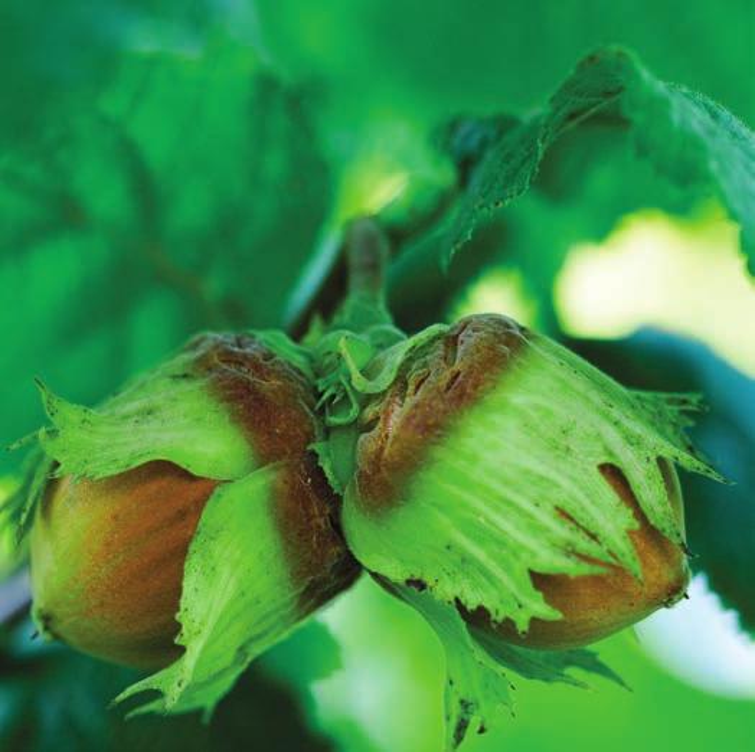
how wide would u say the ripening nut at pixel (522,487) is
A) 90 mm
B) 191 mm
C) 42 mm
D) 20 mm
D
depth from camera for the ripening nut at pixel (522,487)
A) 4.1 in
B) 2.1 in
A
